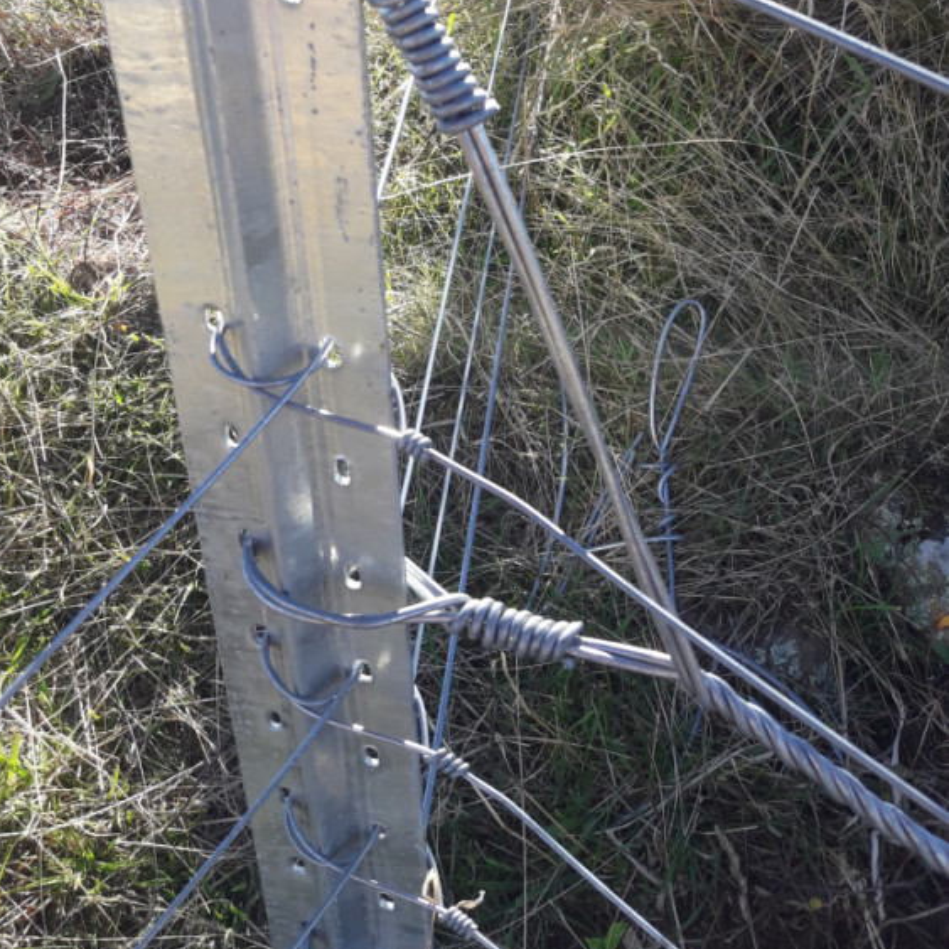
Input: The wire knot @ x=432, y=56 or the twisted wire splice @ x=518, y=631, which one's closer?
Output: the wire knot
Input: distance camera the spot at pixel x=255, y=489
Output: 430 mm
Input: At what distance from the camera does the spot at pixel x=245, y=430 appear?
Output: 422 mm
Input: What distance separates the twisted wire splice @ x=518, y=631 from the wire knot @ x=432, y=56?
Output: 147 mm
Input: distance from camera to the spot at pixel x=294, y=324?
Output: 414 mm
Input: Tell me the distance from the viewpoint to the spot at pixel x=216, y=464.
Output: 430 mm
